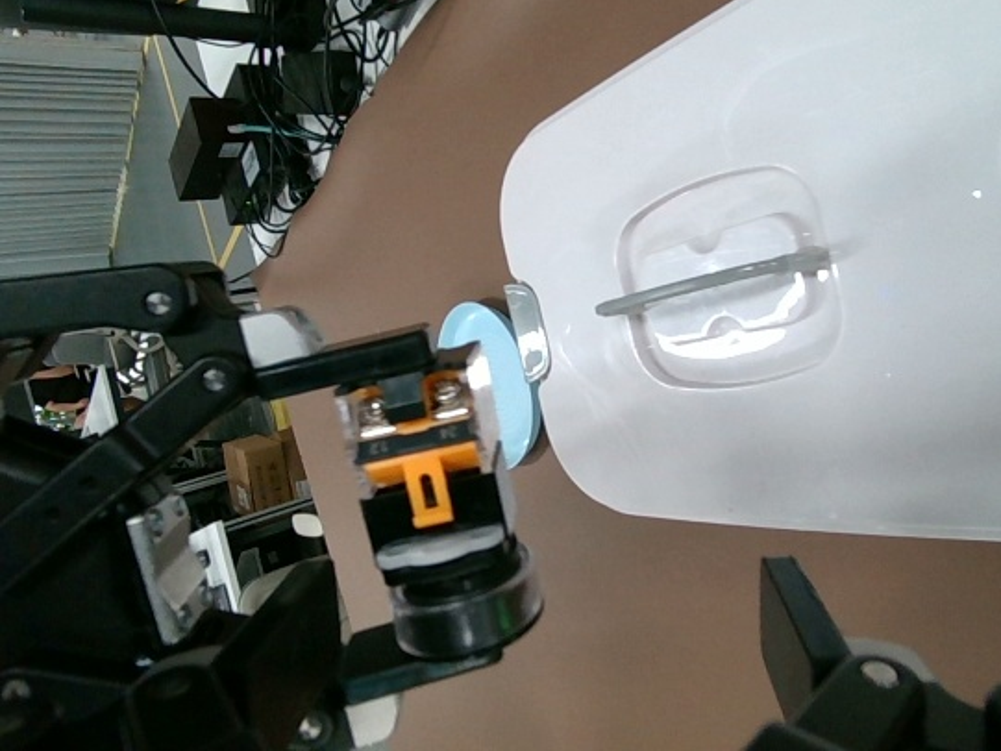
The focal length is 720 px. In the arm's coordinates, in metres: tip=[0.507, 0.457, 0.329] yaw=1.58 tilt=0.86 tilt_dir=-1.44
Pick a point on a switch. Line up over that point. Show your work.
Switch: at (435, 483)
Going straight down, the gripper lands at: (910, 397)
Error right in the image: about -0.027 m
Error up in the image: about 0.016 m (measured in the arm's xy plane; from this camera angle, the point appears below the landing spot)
Image right, in the arm's axes = (cos(yaw), sin(yaw)) = (cos(1.58), sin(1.58)) = (-0.009, 1.000)
Image up, in the arm's axes = (-sin(yaw), cos(yaw)) = (-1.000, -0.009)
Move = error right * image right + error up * image up = -0.027 * (-0.009, 1.000) + 0.016 * (-1.000, -0.009) = (-0.016, -0.027) m
Target = tip + move = (0.507, 0.457) + (-0.016, -0.027) = (0.491, 0.430) m
Distance to move = sqrt((-0.016)^2 + (-0.027)^2) = 0.031 m
Lined up before moving (within 0.02 m)? 0.031 >= 0.02, so no
